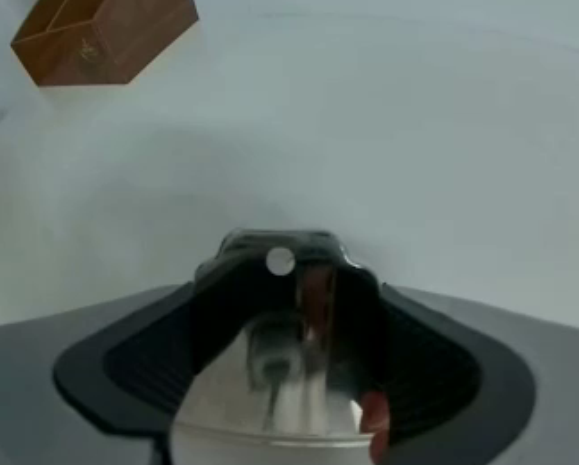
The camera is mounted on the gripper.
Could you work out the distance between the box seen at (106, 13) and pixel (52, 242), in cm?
20.4 cm

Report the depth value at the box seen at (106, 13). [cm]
16.0 cm

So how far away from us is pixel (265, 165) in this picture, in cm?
17.8 cm

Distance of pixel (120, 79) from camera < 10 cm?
No

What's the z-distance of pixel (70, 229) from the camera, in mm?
170 mm

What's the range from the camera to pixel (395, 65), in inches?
8.1 in

